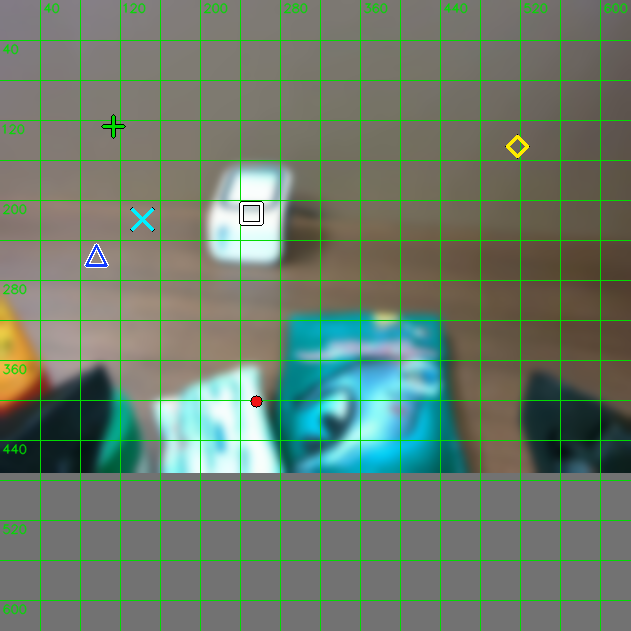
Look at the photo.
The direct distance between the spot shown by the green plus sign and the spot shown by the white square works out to 29.9 cm.
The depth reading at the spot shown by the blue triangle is 54.1 cm.
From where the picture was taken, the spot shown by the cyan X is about 64.4 cm away.
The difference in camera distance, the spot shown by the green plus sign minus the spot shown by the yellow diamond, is 8.7 cm.
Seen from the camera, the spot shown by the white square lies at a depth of 50.6 cm.
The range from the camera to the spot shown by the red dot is 28.4 cm.
